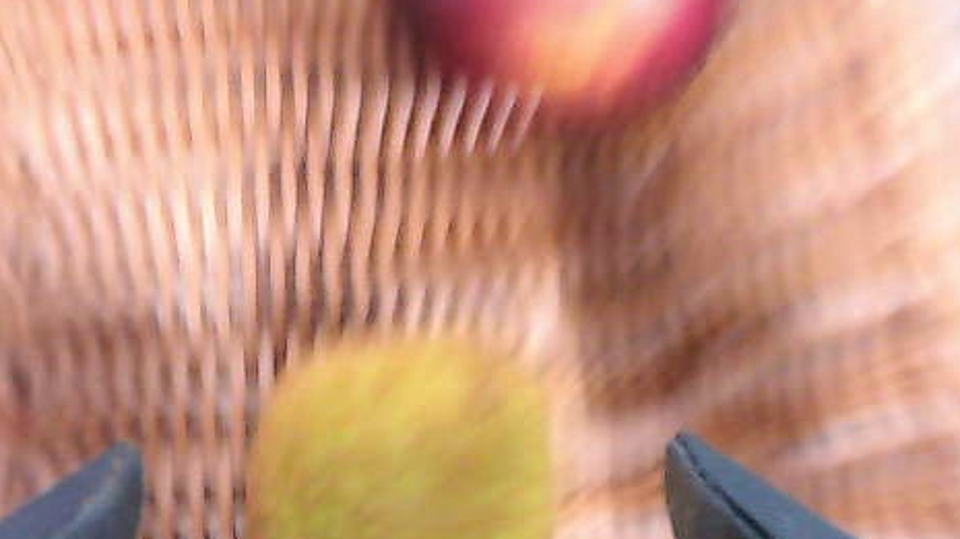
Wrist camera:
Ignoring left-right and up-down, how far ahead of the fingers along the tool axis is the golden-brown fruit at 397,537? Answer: 0.7 cm.
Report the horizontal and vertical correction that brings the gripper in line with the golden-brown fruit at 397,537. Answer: 0.3 cm left, then 1.7 cm down.
